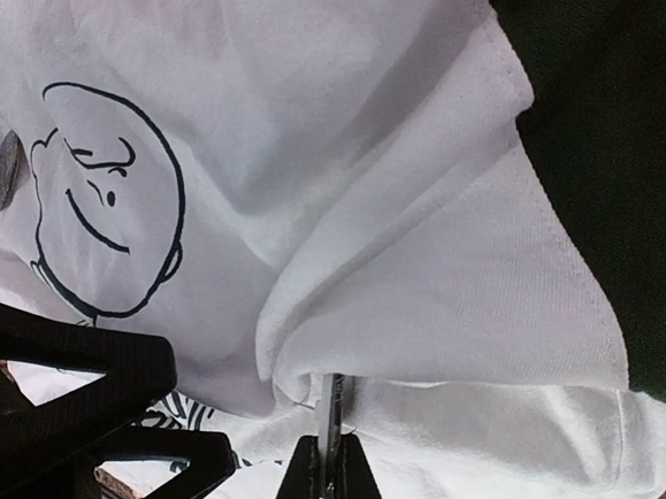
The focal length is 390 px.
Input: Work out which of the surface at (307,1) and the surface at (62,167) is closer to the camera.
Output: the surface at (307,1)
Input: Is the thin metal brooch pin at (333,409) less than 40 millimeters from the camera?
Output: nope
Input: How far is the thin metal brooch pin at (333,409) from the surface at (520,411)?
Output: about 74 millimeters
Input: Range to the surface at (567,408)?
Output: about 116 millimeters
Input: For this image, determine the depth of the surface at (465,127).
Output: about 88 millimeters
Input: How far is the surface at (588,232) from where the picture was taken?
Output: about 88 millimeters
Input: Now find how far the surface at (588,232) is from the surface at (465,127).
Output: about 43 millimeters
